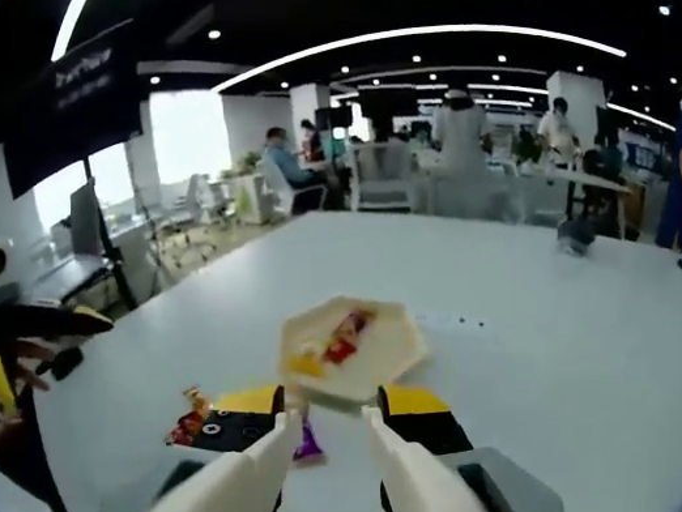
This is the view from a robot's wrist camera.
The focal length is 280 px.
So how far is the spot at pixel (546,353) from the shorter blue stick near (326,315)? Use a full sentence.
This photo doesn't show any shorter blue stick.

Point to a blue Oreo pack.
I can't tell, because I don't see any blue Oreo pack.

Checking: how far is the hexagonal container near (348,346) from the spot at pixel (380,89)? Use a full sentence.
The estimated distance from the spot at pixel (380,89) to the hexagonal container near (348,346) is 2.74 m.

